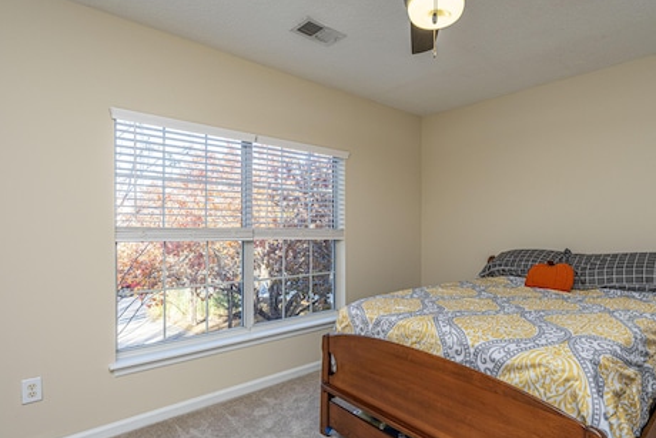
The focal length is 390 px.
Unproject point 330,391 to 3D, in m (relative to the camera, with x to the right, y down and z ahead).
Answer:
(0.02, 0.95, 2.14)

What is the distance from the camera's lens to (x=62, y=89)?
222 cm

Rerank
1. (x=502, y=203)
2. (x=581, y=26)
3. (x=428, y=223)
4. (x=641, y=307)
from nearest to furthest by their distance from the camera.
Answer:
1. (x=641, y=307)
2. (x=581, y=26)
3. (x=502, y=203)
4. (x=428, y=223)

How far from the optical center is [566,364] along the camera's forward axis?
1229mm

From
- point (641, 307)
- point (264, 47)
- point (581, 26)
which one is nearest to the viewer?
point (641, 307)

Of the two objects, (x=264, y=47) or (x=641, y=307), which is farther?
(x=264, y=47)

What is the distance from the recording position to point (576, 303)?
2048mm

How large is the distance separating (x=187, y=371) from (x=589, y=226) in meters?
3.11

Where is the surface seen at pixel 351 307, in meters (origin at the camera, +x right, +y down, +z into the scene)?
(0.14, 0.49, 2.12)

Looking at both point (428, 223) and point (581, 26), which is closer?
point (581, 26)

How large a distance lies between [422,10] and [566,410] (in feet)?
4.80

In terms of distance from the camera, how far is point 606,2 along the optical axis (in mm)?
1968

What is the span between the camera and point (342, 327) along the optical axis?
2.13 metres

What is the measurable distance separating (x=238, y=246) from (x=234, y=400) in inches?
41.8

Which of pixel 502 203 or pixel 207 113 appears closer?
pixel 207 113

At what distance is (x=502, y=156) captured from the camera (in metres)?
3.41

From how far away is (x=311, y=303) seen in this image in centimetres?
337

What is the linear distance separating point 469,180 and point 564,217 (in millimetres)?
929

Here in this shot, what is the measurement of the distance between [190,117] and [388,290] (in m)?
2.33

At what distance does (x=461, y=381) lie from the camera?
1.46 metres

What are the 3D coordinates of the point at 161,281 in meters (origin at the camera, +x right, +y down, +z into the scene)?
(-1.06, 0.41, 2.60)

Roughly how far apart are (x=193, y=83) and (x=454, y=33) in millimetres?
1722

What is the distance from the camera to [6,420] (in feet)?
6.72
